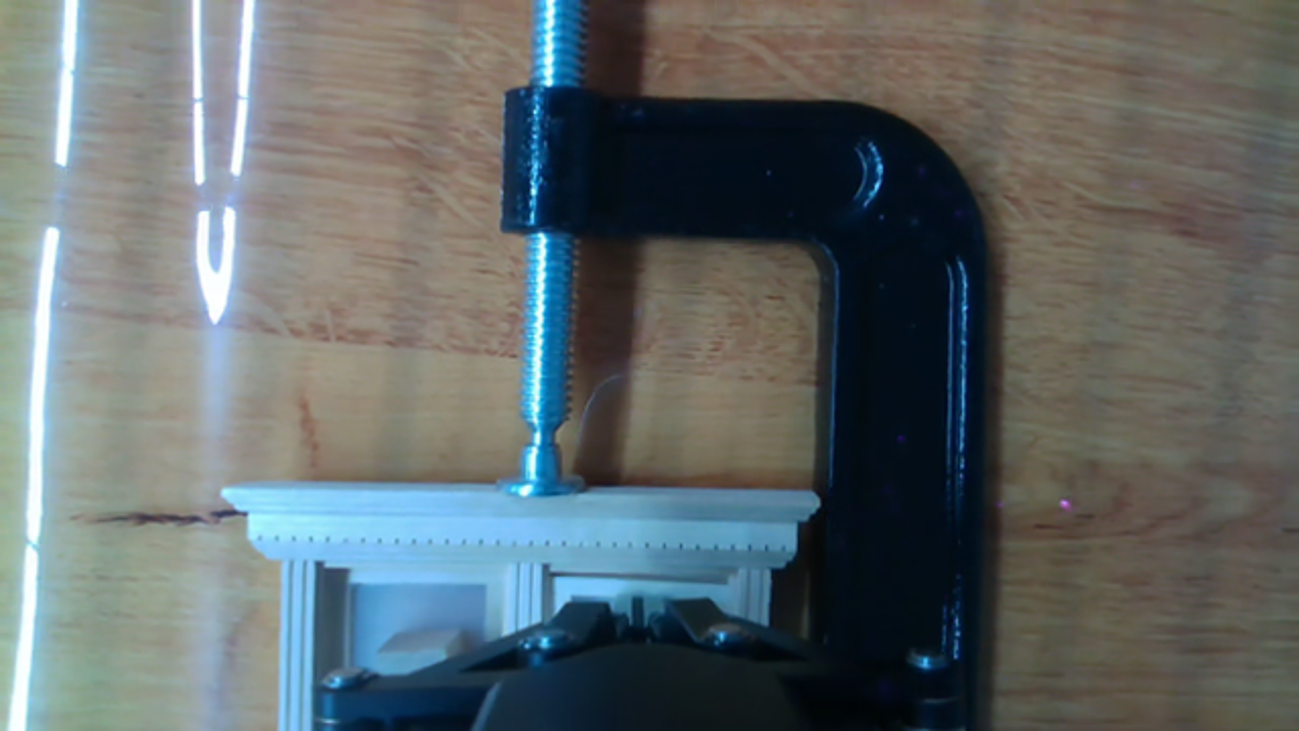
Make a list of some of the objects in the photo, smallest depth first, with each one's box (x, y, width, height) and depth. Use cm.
1. black C-clamp: [501, 87, 487, 640], 25.4 cm
2. white miniature cabinet: [223, 483, 595, 248], 26.6 cm

